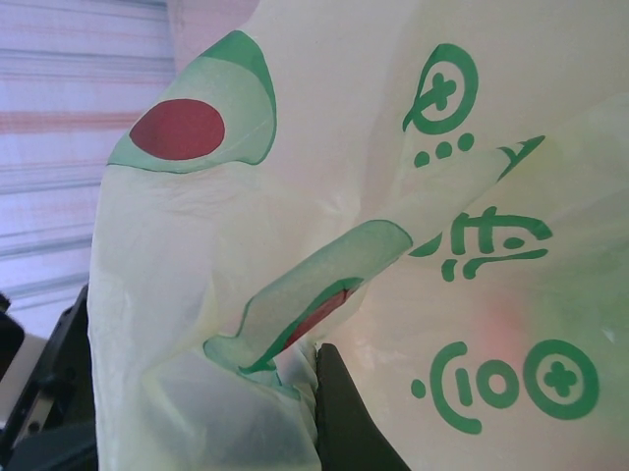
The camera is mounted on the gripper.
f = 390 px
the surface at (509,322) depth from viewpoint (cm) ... 21
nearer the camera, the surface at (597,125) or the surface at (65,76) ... surface at (597,125)
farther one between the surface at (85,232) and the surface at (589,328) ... surface at (85,232)
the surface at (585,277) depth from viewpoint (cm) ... 18
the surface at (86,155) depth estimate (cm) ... 71
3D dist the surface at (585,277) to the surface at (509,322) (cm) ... 5
